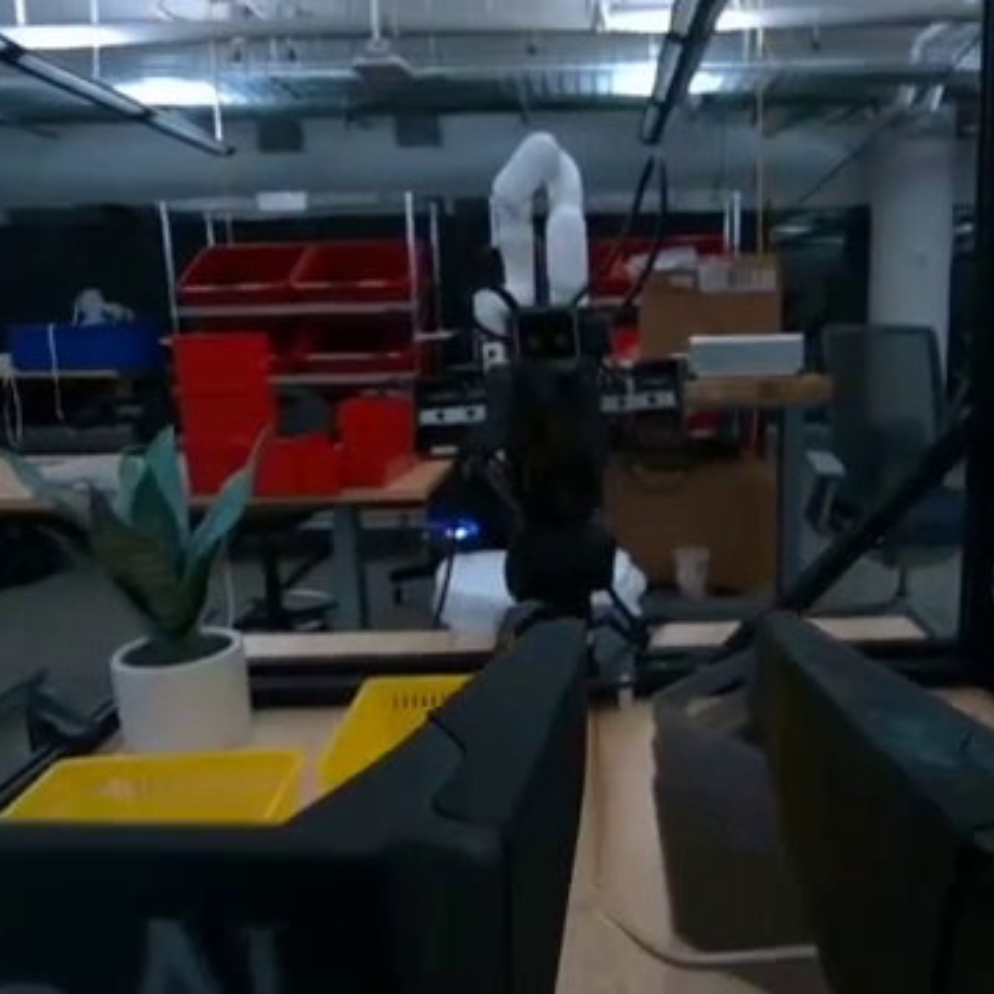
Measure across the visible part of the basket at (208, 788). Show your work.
Physical size ≈ 17.2 cm
Edges: (28, 788), (302, 788)
Size in pixels = 302 − 28 = 274 px
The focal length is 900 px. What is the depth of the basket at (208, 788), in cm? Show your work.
Depth = focal length × physical size / size in pixels = 900 × 17.2 / 274 = 56.5 cm
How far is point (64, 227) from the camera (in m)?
4.587
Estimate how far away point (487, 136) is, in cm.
485.6
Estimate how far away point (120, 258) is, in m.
4.595
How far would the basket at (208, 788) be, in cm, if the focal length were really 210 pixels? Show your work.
Depth = focal length × physical size / size in pixels = 210 × 17.2 / 274 = 13.2 cm
